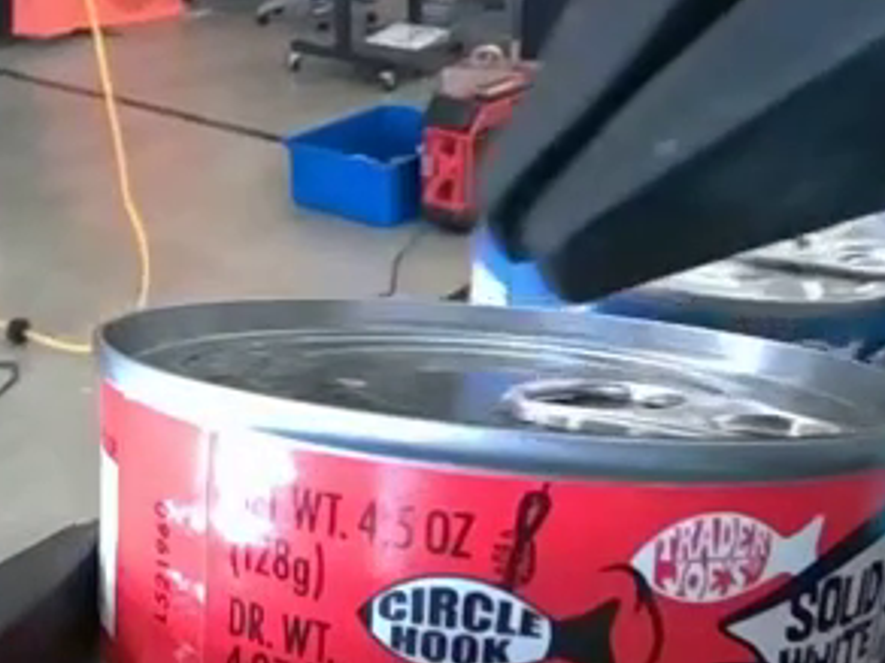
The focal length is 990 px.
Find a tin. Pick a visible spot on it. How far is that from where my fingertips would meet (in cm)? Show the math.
Where the fingertips would meet: at (490, 565), depth ≈ 11.0 cm
Tin: at (501, 561), depth ≈ 7.2 cm
Ahead = object depth − fingertip depth = 7.2 − 11.0 = -3.8 cm
Right of the fingertips ≈ -0.3 cm
Down from the fingertips ≈ -0.7 cm
Distance = √(ahead² + right² + down²) = √((-3.8)² + (-0.3)² + (-0.7)²) = 3.9 cm
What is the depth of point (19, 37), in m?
4.842
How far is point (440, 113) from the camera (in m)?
2.873
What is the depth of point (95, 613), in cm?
9.6
